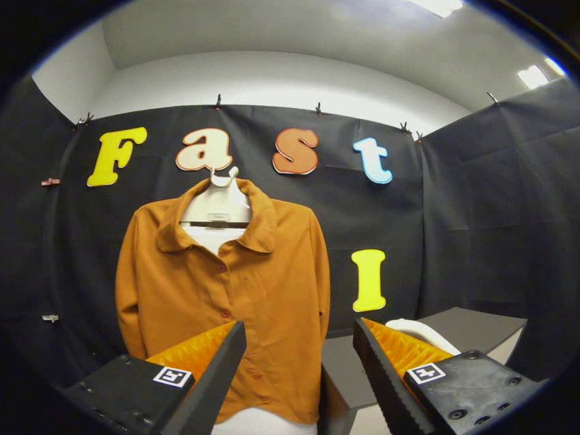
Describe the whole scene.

An orange-brown collared shirt hangs on a white holder in front of black fabric clipped up as a backdrop. Large letters spelling "Fast" run across the fabric, with another yellow letter lower on the right. Two gripper jaws with orange inner surfaces and square markers reach in from the bottom, near a grey box-like object.

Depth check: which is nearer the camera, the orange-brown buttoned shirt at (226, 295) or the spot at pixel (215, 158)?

orange-brown buttoned shirt at (226, 295)

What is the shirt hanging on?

The shirt is hanging on a white hanger-like holder.

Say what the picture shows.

An orange-brown buttoned shirt hangs in front of a black backdrop with colourful letters, with a robot gripper's two jaws in the foreground.

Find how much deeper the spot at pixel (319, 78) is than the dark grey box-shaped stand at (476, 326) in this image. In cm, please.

84.4

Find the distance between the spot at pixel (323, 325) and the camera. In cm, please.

40.7

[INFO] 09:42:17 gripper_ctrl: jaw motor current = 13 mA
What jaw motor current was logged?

13 mA

